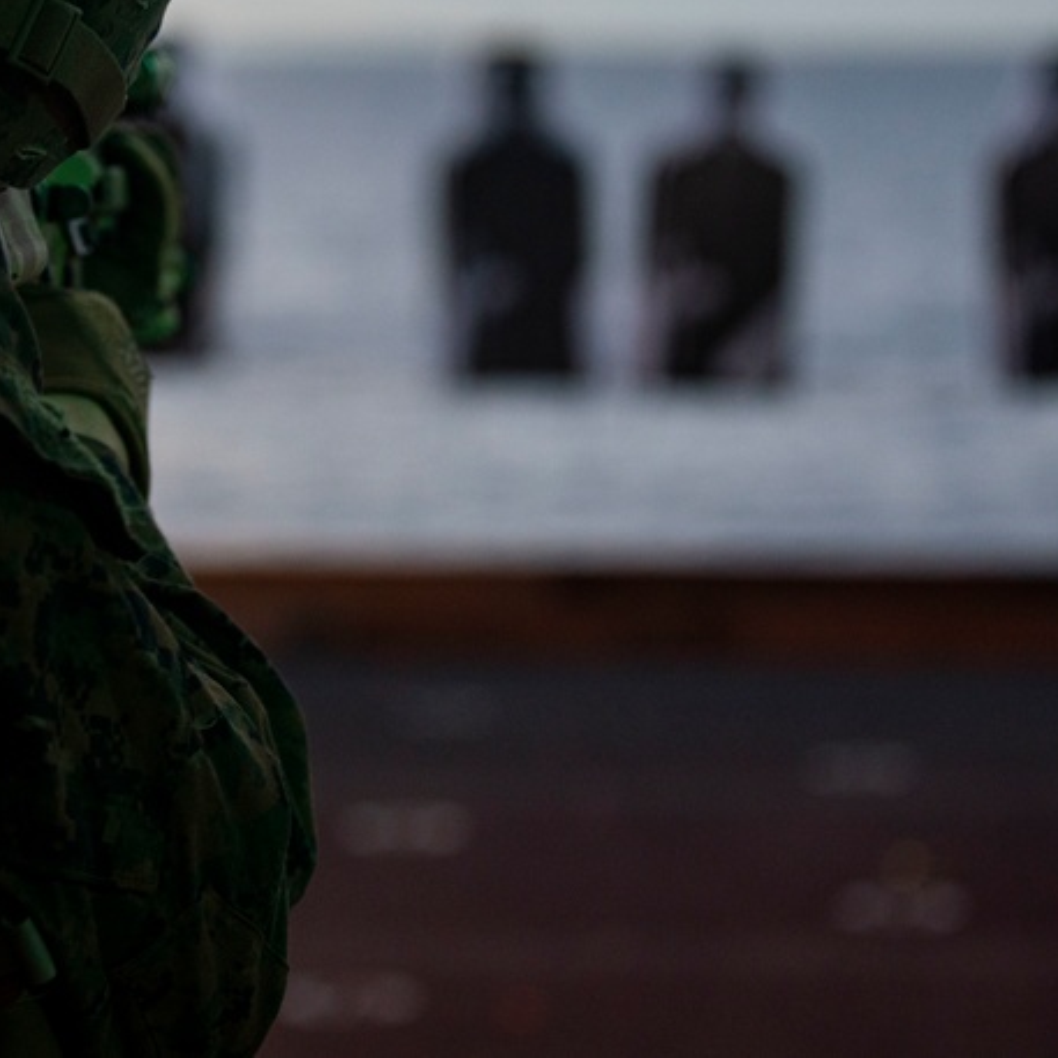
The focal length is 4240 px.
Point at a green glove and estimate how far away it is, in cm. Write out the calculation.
Location: (93, 371)
Edges: (47, 283), (147, 489)
Size in pixels = √((147 − 47)² + (489 − 283)²) = 229 px
Real size ≈ 10.5 cm
Depth = focal length × real size / size in pixels = 4240 × 10.5 / 229 = 194.4 cm
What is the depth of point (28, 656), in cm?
161.2
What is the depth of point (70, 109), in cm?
175.6
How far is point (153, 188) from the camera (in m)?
2.169
